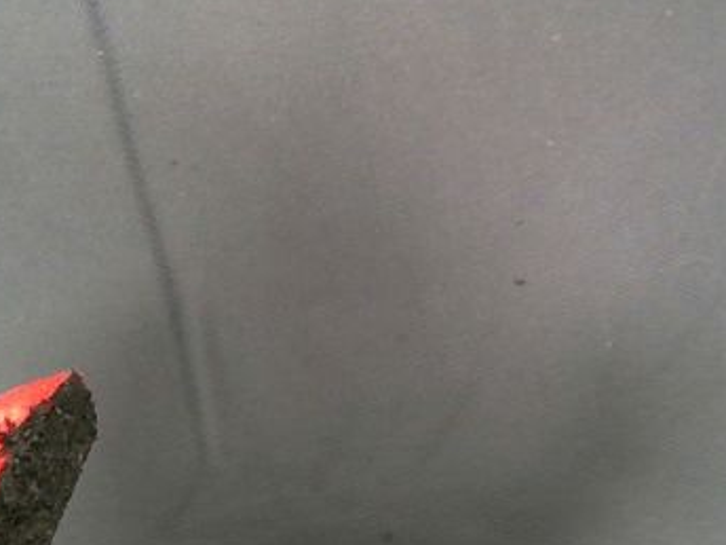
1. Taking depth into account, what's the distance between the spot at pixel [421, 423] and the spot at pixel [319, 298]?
The direct distance between the spot at pixel [421, 423] and the spot at pixel [319, 298] works out to 3.4 centimetres.
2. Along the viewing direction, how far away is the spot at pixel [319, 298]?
The spot at pixel [319, 298] has a depth from the camera of 16.2 centimetres.
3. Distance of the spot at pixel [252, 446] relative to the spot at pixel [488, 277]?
Measured point to point, the spot at pixel [488, 277] and the spot at pixel [252, 446] are 5.7 centimetres apart.
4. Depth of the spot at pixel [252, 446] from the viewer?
The scene depth at the spot at pixel [252, 446] is 16.5 centimetres.
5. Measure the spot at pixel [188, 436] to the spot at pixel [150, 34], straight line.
Measured point to point, the spot at pixel [188, 436] and the spot at pixel [150, 34] are 7.6 centimetres apart.
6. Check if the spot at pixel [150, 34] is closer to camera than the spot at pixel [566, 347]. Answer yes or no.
yes
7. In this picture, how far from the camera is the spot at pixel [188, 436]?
The distance between the lens and the spot at pixel [188, 436] is 16.3 centimetres.
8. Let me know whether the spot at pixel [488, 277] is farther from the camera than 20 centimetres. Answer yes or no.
no
